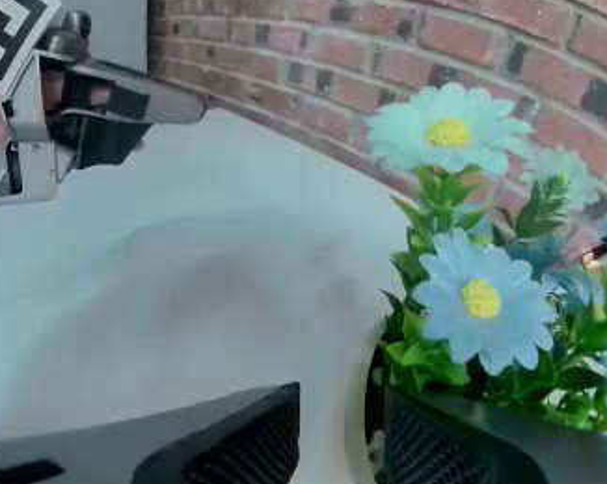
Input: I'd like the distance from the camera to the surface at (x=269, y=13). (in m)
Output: Approximately 0.444 m.
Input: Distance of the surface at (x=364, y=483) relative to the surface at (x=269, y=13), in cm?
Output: Approximately 65.8 cm.
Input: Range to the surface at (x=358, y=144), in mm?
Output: Approximately 447 mm.
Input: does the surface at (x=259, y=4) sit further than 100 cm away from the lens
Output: Nope.
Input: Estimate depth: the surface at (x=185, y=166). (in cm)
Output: Approximately 39.2 cm.
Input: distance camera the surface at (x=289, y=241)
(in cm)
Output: Approximately 30.2 cm.
